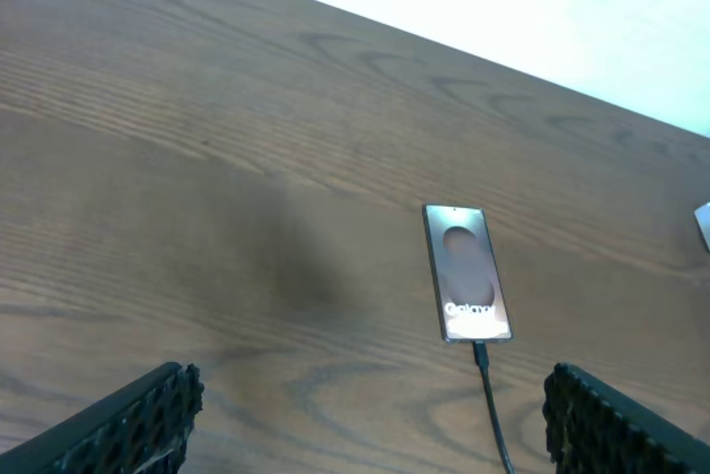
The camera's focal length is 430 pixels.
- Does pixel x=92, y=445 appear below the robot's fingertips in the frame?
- Yes
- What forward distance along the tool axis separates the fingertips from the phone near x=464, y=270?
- 34.0 cm
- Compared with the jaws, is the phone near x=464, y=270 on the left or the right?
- Right
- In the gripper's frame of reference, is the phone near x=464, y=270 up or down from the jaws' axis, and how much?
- Down: 17.0 cm
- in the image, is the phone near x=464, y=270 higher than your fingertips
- Yes
